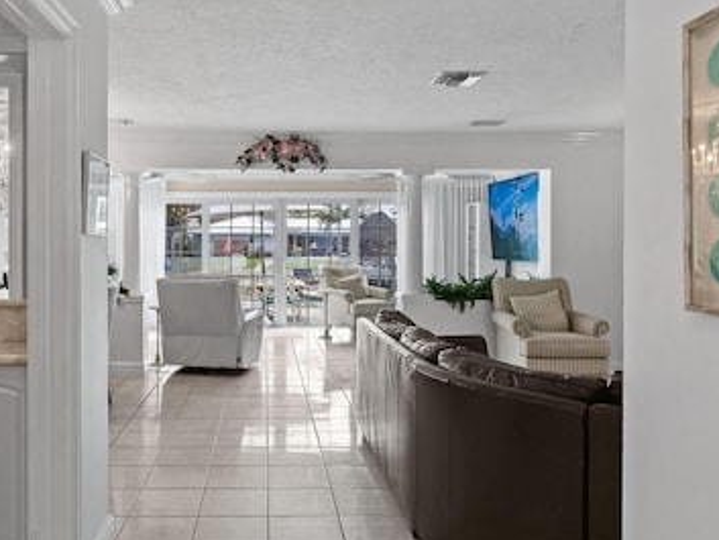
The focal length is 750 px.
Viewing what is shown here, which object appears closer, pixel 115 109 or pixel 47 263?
pixel 47 263

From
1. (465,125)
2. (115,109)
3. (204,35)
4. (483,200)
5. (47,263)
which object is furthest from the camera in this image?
(483,200)

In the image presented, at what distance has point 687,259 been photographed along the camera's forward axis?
1.68 meters

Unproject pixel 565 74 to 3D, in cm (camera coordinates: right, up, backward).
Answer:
(138, 133, -519)

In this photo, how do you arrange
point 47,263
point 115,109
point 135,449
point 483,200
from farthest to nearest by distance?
point 483,200, point 115,109, point 135,449, point 47,263

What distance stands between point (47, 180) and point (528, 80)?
3.77 metres

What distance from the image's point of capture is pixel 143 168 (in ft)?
25.0

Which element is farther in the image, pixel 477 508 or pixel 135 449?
pixel 135 449

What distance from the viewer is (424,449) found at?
3227mm

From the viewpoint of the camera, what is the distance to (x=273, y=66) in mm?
4737

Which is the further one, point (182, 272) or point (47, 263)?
point (182, 272)

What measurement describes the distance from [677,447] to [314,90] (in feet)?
13.9

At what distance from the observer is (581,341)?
6.97m

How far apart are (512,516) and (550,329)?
15.9 feet

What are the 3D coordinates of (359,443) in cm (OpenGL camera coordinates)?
(-1, -113, -504)

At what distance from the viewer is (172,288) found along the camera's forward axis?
7136 mm

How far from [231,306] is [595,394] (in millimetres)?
5001

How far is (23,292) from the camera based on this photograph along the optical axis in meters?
3.06

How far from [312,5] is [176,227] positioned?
7.74 m

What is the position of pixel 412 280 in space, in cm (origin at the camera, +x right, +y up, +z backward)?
(56, -10, -832)

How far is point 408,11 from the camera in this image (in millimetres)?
3634

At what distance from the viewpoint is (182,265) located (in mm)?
10826

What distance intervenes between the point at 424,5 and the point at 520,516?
2.27 metres
